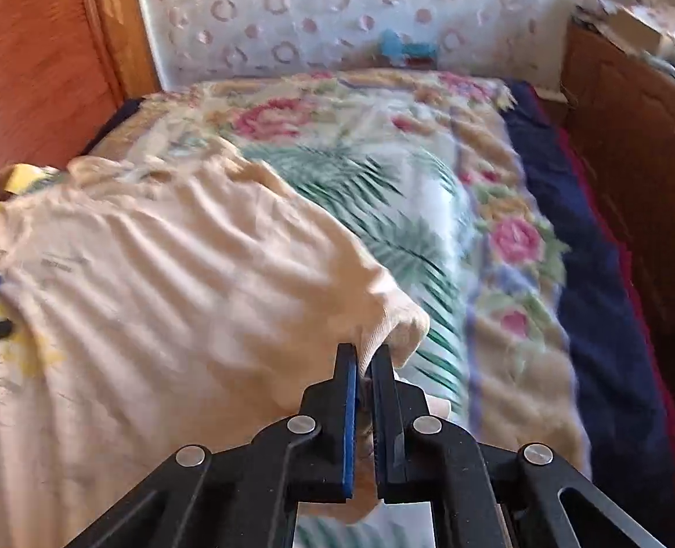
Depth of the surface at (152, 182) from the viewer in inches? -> 14.2
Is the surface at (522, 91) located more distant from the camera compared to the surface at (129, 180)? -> Yes.
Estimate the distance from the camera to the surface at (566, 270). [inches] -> 21.3
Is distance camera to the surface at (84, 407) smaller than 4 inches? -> No.
